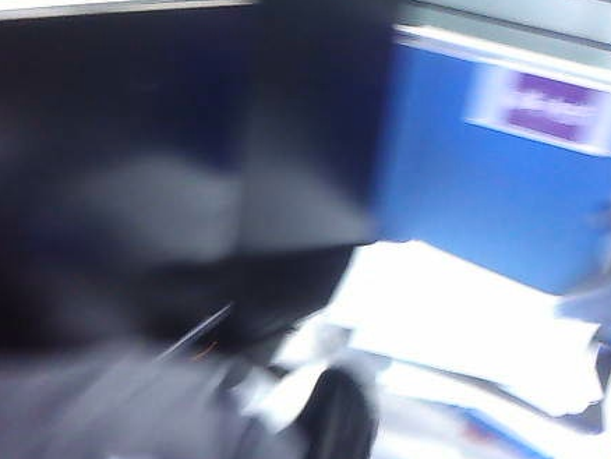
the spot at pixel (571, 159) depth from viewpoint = 82 cm.
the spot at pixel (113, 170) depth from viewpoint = 49 cm.
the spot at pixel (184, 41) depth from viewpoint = 51 cm.
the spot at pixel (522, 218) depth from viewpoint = 87 cm.
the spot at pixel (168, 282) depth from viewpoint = 63 cm.
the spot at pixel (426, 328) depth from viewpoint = 86 cm.
